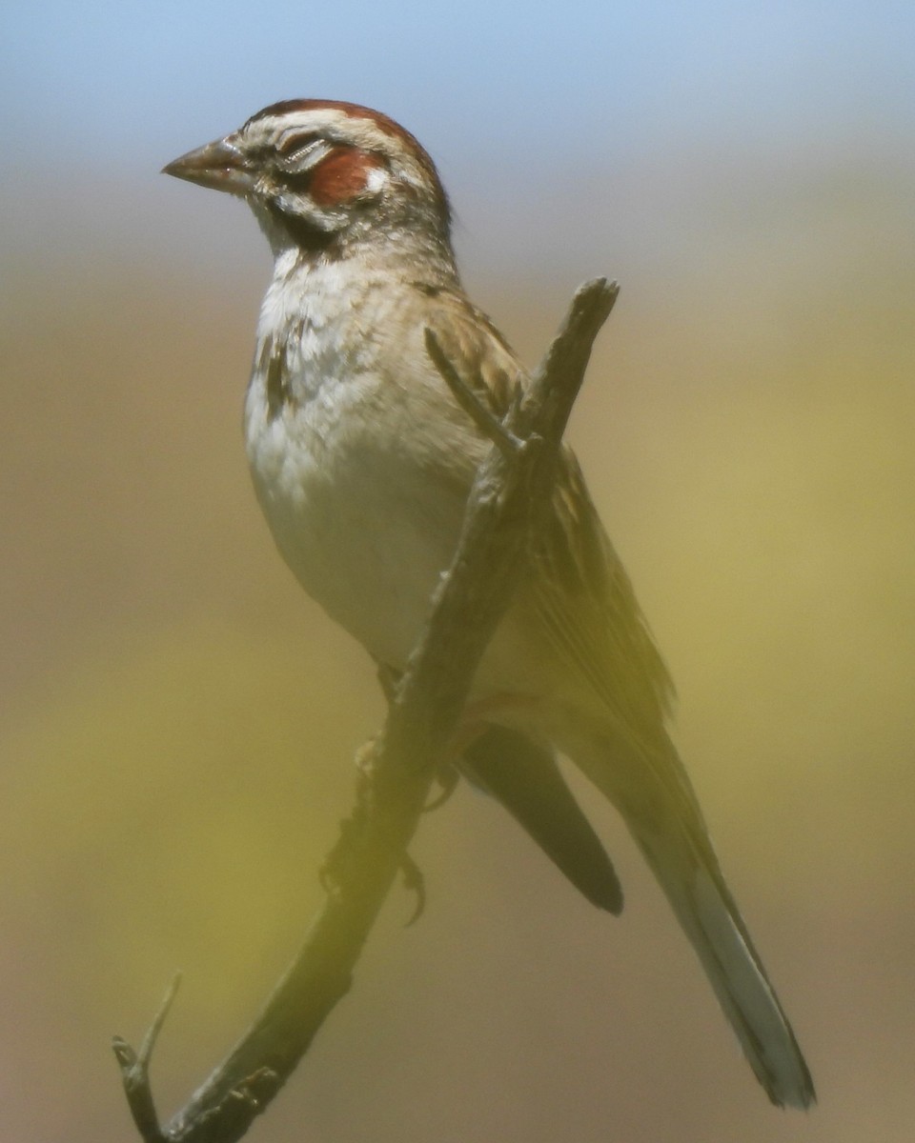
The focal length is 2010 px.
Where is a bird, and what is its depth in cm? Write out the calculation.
Position in the image: (404, 516)
Edges: (246, 126), (795, 1107)
Apparent size = √((795 - 246)² + (1107 - 126)²) = 1124 px
Actual size ≈ 15.3 cm
Depth = focal length × actual size / apparent size = 2010 × 15.3 / 1124 = 27.4 cm
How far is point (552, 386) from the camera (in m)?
0.217
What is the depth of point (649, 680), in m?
0.274
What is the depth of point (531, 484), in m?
0.219
